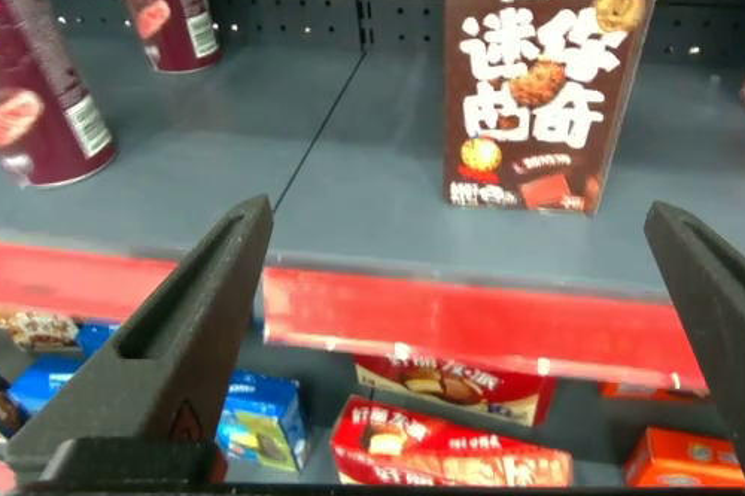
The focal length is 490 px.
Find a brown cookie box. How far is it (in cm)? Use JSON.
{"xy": [543, 79], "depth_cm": 22.6}
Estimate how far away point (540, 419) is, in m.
0.586
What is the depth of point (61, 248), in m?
0.270
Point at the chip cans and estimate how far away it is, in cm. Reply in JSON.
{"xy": [21, 87], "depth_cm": 26.8}
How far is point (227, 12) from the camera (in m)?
0.456
